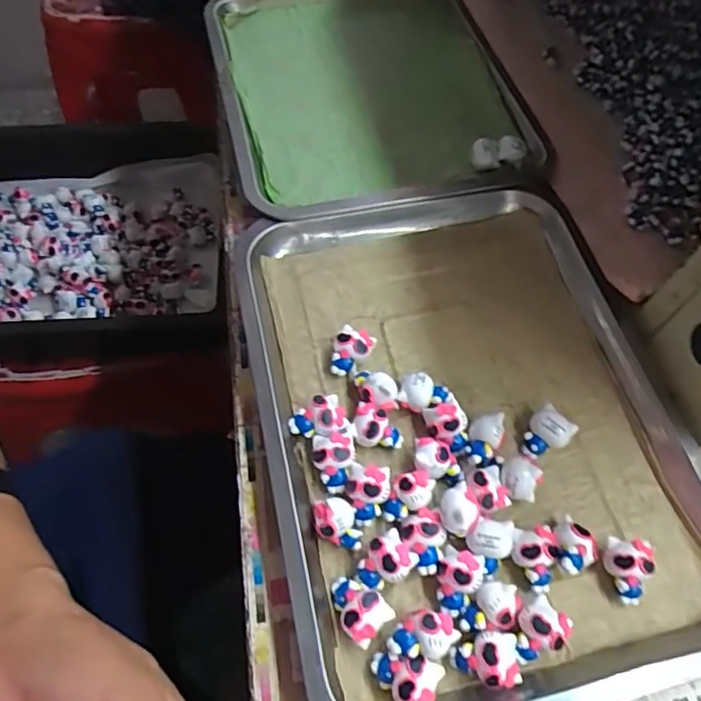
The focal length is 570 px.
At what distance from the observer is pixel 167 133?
2.512ft

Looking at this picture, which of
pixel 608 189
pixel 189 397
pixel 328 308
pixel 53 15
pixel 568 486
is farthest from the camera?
pixel 53 15

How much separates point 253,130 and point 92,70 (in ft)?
2.936

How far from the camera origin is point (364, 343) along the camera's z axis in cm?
38.0

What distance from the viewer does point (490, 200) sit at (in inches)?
17.88

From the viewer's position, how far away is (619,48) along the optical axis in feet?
1.765

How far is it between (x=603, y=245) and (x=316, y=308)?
22.4cm

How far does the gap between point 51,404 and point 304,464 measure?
0.447 metres

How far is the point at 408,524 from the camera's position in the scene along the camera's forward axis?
1.073 feet

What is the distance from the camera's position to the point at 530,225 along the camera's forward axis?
44.9cm

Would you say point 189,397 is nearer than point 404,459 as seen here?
No

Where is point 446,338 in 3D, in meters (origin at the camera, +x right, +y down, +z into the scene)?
(0.069, -0.008, 0.405)

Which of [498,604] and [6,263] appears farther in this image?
[6,263]

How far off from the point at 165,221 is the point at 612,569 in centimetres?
65.2

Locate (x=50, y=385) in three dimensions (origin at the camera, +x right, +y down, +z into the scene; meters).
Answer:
(-0.347, 0.041, 0.659)

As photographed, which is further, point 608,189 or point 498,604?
point 608,189

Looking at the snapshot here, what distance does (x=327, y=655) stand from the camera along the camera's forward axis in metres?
0.300

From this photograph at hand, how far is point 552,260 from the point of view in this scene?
0.437 m

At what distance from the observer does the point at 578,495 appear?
1.164 feet

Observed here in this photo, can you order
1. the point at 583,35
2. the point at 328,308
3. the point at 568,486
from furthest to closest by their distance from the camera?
the point at 583,35, the point at 328,308, the point at 568,486

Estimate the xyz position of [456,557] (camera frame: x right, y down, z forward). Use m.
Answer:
(0.059, 0.115, 0.317)

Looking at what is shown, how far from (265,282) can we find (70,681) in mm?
269

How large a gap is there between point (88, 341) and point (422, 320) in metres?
0.385
